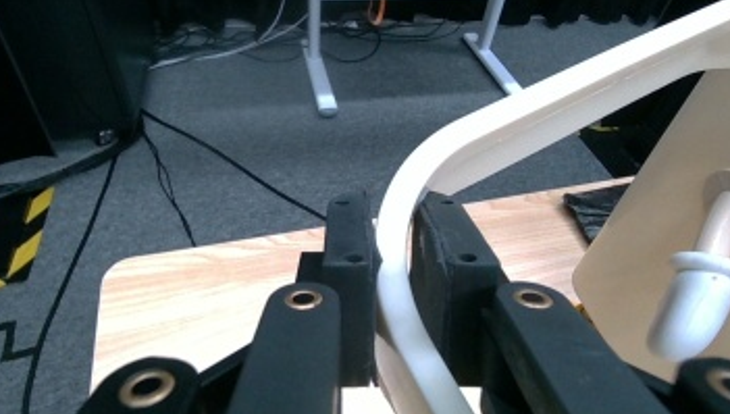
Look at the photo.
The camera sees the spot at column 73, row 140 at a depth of 4 ft.
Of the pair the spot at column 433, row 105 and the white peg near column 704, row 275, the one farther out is the spot at column 433, row 105.
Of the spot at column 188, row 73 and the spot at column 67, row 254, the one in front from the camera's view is the spot at column 67, row 254.
